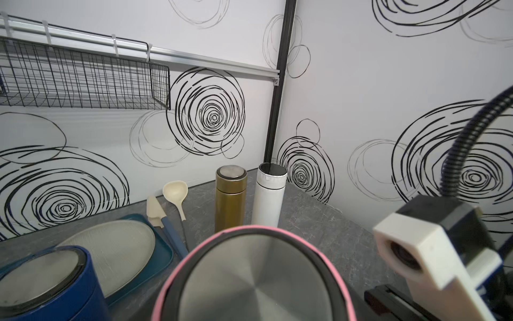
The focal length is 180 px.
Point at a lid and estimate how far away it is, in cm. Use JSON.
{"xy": [230, 174], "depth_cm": 34.5}
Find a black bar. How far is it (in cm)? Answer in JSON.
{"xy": [273, 113], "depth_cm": 85.9}
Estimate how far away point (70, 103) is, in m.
0.441
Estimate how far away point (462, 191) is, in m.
0.454
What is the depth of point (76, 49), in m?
0.388
